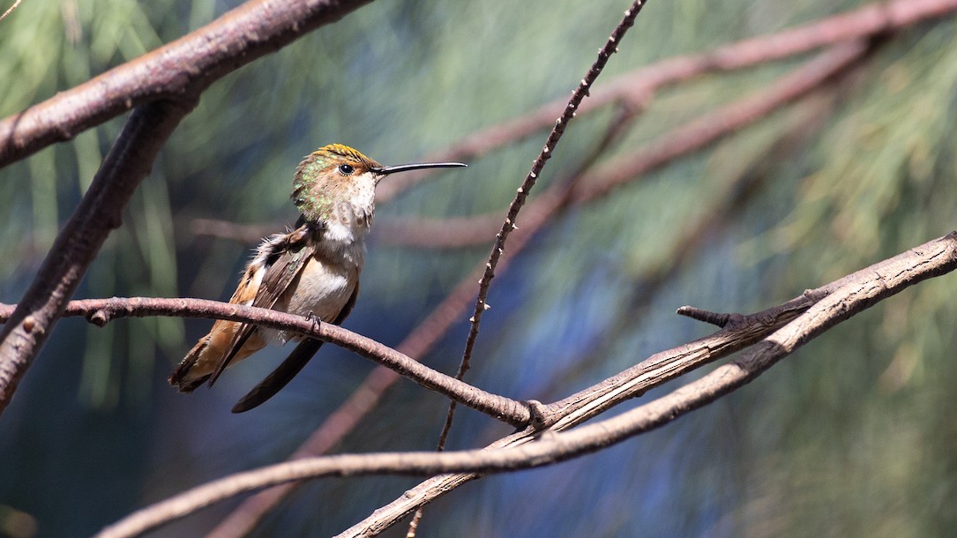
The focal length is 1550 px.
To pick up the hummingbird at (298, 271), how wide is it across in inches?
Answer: 0.9 inches.
